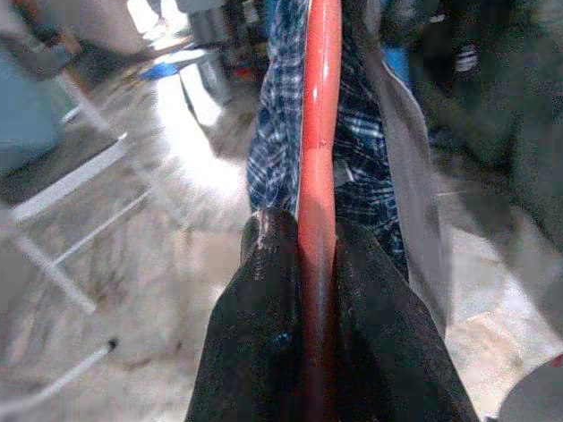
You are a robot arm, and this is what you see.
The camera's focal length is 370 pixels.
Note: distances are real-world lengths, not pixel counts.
straight-line distance the spot at pixel [48, 341] to the spot at pixel [37, 253]:
26.3 centimeters
the spot at pixel [199, 209] depth value:
136.7 centimeters
the spot at pixel [550, 333] depth:
80.6 centimeters
viewer distance to the spot at pixel [409, 311]:
6.2 centimeters
nearer to lens (the spot at pixel [37, 253] / the spot at pixel [545, 348]):
the spot at pixel [545, 348]
the spot at pixel [48, 341]-the spot at pixel [325, 172] closer to camera:
the spot at pixel [325, 172]
